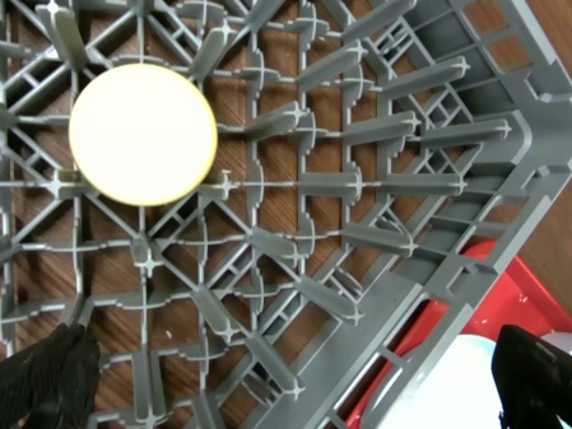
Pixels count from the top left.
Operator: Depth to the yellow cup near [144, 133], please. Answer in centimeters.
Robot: 16.4 centimeters
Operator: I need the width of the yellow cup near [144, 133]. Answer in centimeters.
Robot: 5.6 centimeters
